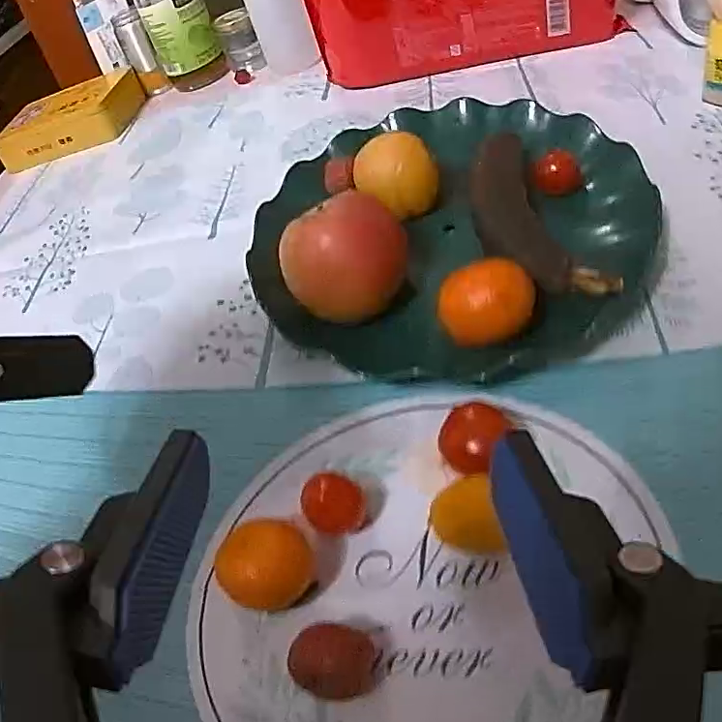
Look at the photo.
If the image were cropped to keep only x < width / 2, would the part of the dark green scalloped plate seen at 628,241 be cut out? Yes.
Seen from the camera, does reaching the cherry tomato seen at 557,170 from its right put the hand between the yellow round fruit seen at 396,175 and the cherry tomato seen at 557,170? No.
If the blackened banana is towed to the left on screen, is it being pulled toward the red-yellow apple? Yes.
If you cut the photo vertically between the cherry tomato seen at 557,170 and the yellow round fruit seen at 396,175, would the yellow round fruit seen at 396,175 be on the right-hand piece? No.
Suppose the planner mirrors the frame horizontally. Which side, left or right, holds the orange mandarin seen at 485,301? Left.
